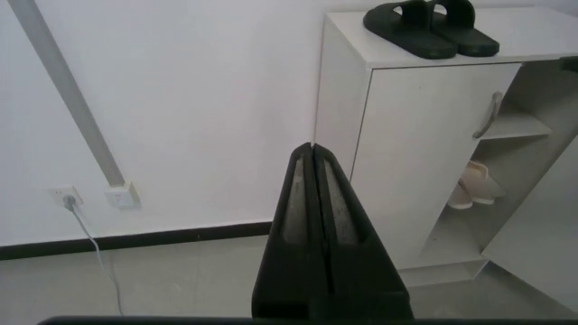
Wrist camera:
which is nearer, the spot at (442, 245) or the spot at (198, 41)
That would be the spot at (198, 41).
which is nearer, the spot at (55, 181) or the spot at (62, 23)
That would be the spot at (62, 23).
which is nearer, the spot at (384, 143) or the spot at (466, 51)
That would be the spot at (466, 51).
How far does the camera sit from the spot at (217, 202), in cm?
Close to 89.3 cm.
